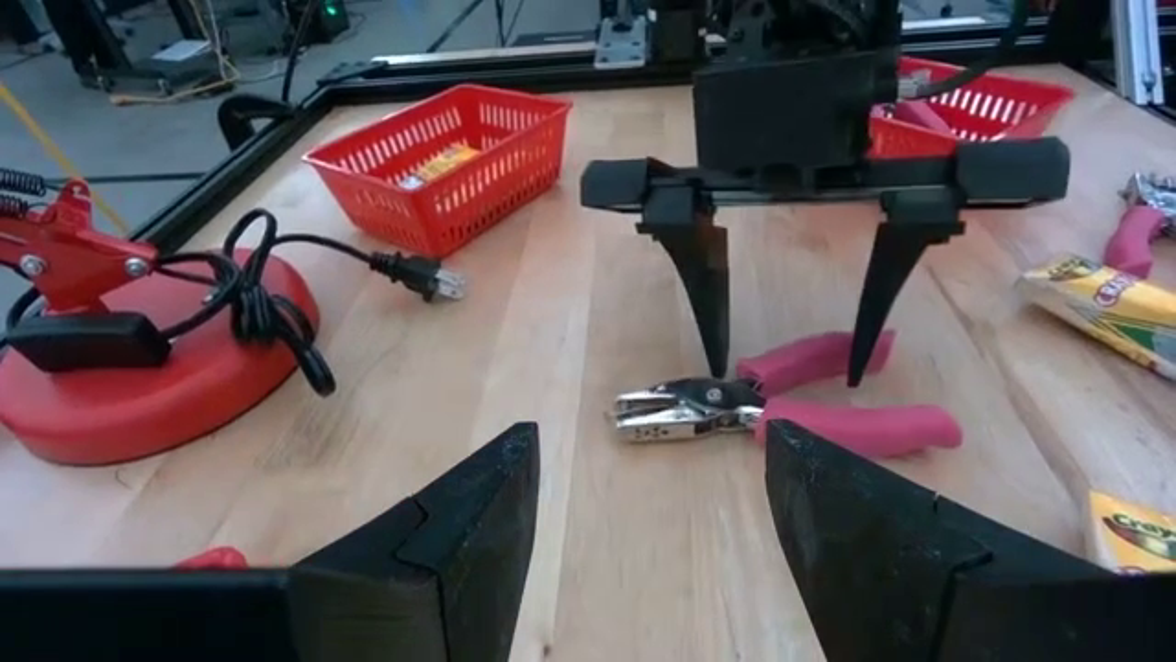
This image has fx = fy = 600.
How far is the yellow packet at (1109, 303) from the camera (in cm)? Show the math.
Real size ≈ 3.2 cm
Endpoints: (1093, 336), (1124, 274)
Apparent size = √((1124 - 1093)² + (336 - 274)²) = 69 px
Depth = focal length × real size / apparent size = 600 × 3.2 / 69 = 27.8 cm
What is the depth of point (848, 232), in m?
0.37
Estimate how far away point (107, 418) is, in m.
0.27
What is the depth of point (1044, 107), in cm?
36.4
